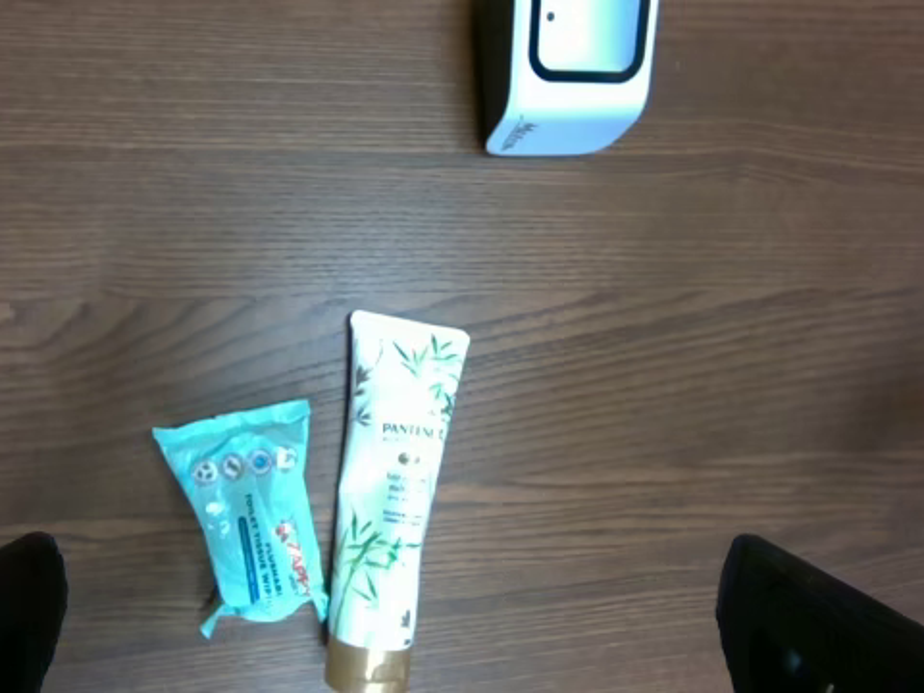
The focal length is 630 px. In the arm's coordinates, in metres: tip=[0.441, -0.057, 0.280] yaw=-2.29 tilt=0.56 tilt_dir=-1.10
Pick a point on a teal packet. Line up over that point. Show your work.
Teal packet: pixel (235, 453)
Going straight down, the gripper lands at: (273, 434)
Offset right in the picture ≈ -0.021 m
Offset up in the picture ≈ -0.010 m
Picture right, in the arm's axes = (cos(yaw), sin(yaw)) = (cos(-2.29), sin(-2.29)) = (-0.659, -0.752)
Picture up, in the arm's axes = (-sin(yaw), cos(yaw)) = (0.752, -0.659)
Move = offset right · picture right + offset up · picture up = -0.021 · (-0.659, -0.752) + (-0.010) · (0.752, -0.659) = (0.006, 0.022) m
New position = tip + move = (0.441, -0.057) + (0.006, 0.022) = (0.447, -0.035) m
Distance to move = √(0.006² + 0.022²) = 0.023 m
Lined up to begin with (within 0.02 m)? 0.023 ≥ 0.02, so no
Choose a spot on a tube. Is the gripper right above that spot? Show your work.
Tube: pixel (407, 353)
Going straight down, the gripper lands at: (273, 434)
Offset right in the picture ≈ 0.078 m
Offset up in the picture ≈ 0.048 m
Picture right, in the arm's axes = (cos(yaw), sin(yaw)) = (cos(-2.29), sin(-2.29)) = (-0.659, -0.752)
Picture up, in the arm's axes = (-sin(yaw), cos(yaw)) = (0.752, -0.659)
Move = offset right · picture right + offset up · picture up = 0.078 · (-0.659, -0.752) + 0.048 · (0.752, -0.659) = (-0.015, -0.090) m
New position = tip + move = (0.441, -0.057) + (-0.015, -0.090) = (0.426, -0.147) m
Distance to move = √((-0.015)² + (-0.090)²) = 0.091 m
Lined up (within 0.02 m)? 0.091 ≥ 0.02, so no
